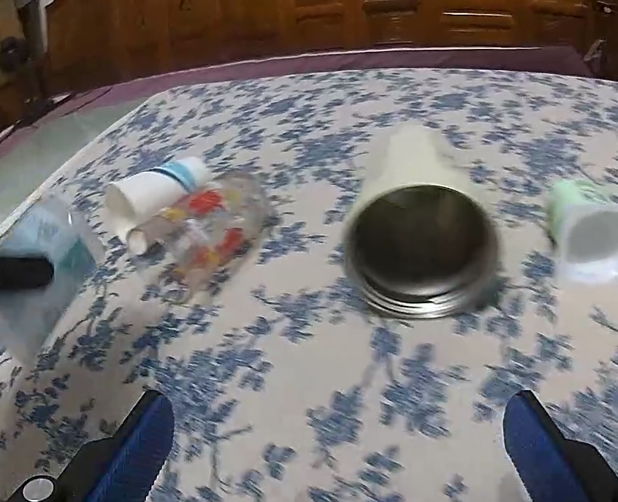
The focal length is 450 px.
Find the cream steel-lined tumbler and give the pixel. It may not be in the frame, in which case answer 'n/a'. column 418, row 230
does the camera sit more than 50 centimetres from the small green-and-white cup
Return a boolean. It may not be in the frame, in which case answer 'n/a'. false
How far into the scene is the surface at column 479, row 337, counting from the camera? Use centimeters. 25.1
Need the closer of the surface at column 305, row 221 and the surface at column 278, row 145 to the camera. surface at column 305, row 221
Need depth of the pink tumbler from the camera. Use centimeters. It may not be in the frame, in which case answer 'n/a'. n/a
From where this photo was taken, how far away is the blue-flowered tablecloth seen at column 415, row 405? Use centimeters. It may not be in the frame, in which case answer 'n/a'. 22.5
